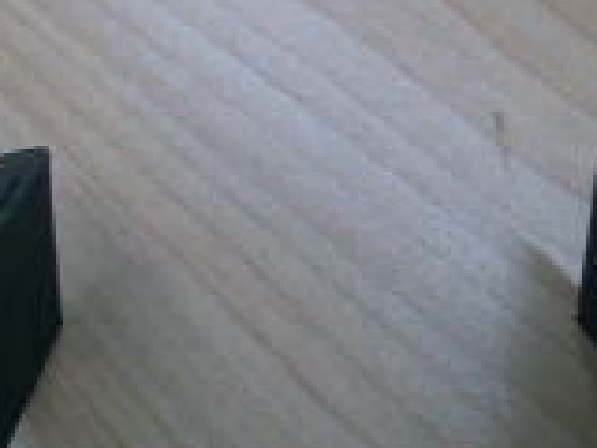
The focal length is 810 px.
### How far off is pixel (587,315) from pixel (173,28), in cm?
roughly 7.3 cm

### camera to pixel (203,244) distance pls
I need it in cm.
roughly 11.0 cm

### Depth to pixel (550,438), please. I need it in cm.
roughly 10.2 cm

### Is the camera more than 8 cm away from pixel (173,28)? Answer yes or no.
yes

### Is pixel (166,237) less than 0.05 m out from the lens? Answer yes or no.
no

